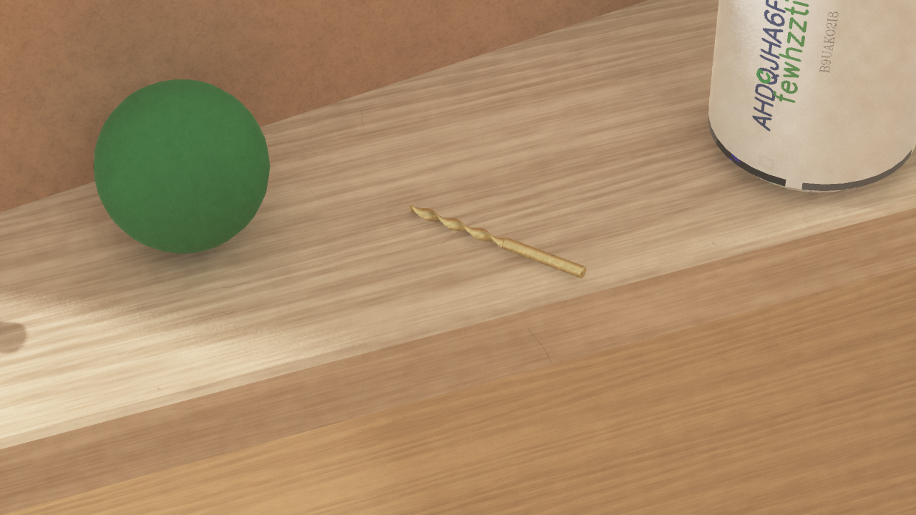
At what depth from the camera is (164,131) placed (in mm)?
458

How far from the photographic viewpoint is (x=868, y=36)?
0.455 metres

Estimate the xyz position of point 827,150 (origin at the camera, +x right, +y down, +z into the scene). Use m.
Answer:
(0.108, -0.031, 0.484)

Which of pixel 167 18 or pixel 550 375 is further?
pixel 550 375

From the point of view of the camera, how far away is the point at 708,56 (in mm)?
554

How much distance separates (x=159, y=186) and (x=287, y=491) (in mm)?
1128

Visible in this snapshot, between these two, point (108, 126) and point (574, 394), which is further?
point (574, 394)

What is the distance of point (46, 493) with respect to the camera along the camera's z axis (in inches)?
18.07

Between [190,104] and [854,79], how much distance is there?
186 mm

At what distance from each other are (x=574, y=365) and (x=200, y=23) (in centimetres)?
119.4

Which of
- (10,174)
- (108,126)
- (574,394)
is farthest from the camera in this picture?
(574,394)

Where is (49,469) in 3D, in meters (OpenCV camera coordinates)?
(-0.112, 0.058, 0.453)

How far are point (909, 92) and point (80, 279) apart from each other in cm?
24.8

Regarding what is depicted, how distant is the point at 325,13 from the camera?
0.517 metres

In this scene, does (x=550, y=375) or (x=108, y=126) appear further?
(x=550, y=375)

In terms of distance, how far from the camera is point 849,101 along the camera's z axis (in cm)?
47.1

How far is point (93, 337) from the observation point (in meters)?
0.468

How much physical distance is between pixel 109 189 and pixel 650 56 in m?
0.192

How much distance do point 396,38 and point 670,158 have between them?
9.7cm

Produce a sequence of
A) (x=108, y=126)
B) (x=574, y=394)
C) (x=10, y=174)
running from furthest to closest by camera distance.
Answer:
(x=574, y=394) > (x=10, y=174) > (x=108, y=126)

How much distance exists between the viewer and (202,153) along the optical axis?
1.503 feet

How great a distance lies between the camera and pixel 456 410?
1.624 metres

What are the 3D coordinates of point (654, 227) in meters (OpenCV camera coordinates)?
(0.059, -0.009, 0.494)
